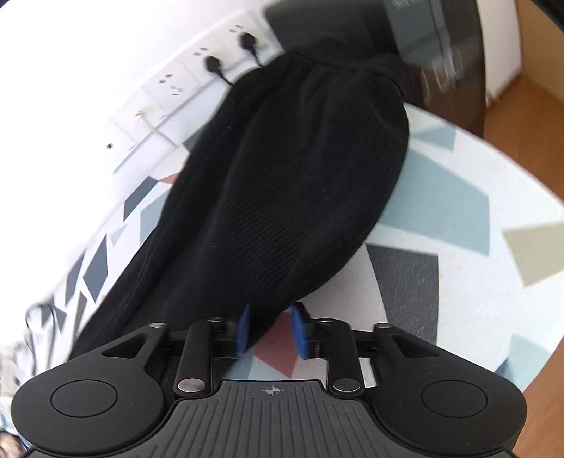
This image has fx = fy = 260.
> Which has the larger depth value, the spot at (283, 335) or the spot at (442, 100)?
The spot at (442, 100)
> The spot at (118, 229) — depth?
49.4 cm
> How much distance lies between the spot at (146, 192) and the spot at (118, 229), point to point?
10.1 cm
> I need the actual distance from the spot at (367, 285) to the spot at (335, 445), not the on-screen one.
16.7 cm
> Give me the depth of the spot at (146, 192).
49.4 cm
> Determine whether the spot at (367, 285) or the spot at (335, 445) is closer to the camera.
The spot at (335, 445)
